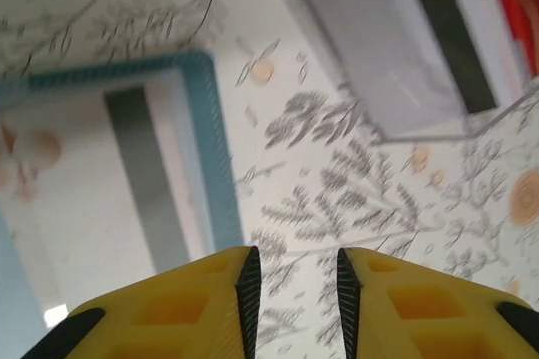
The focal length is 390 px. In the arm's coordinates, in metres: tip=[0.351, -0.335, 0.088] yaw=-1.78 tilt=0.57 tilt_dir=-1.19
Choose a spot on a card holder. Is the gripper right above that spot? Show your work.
Card holder: pixel (207, 141)
Where the gripper would land: (219, 189)
Gap right in the image ≈ -0.004 m
Gap up in the image ≈ 0.020 m
Image right, in the arm's axes = (cos(yaw), sin(yaw)) = (cos(-1.78), sin(-1.78)) = (-0.208, -0.978)
Image up, in the arm's axes = (-sin(yaw), cos(yaw)) = (0.978, -0.208)
Move = gap right · image right + gap up · image up = -0.004 · (-0.208, -0.978) + 0.020 · (0.978, -0.208) = (0.020, 0.000) m
New position = tip + move = (0.351, -0.335) + (0.020, 0.000) = (0.371, -0.335) m
Length of the move = √(0.020² + 0.000²) = 0.02000 m
Lined up (within 0.02 m)? 0.02000 ≥ 0.02, so no
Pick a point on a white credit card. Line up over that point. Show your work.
White credit card: pixel (81, 201)
Where the gripper would land: (219, 189)
Gap right in the image ≈ -0.047 m
Gap up in the image ≈ 0.004 m
Image right, in the arm's axes = (cos(yaw), sin(yaw)) = (cos(-1.78), sin(-1.78)) = (-0.208, -0.978)
Image up, in the arm's axes = (-sin(yaw), cos(yaw)) = (0.978, -0.208)
Move = gap right · image right + gap up · image up = -0.047 · (-0.208, -0.978) + 0.004 · (0.978, -0.208) = (0.014, 0.045) m
New position = tip + move = (0.351, -0.335) + (0.014, 0.045) = (0.365, -0.290) m
Length of the move = √(0.014² + 0.045²) = 0.047 m
Lined up already (within 0.02 m)? 0.047 ≥ 0.02, so no
